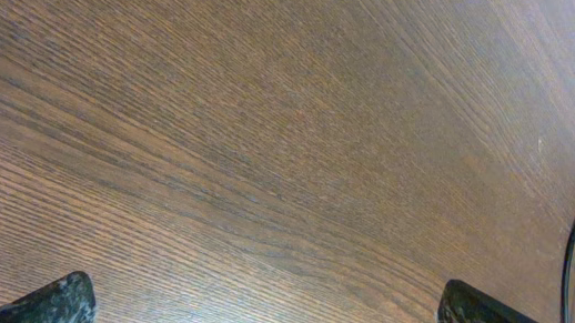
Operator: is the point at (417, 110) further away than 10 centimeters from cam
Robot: Yes
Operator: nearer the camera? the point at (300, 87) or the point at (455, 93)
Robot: point at (300, 87)
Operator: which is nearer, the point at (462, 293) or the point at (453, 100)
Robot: point at (462, 293)
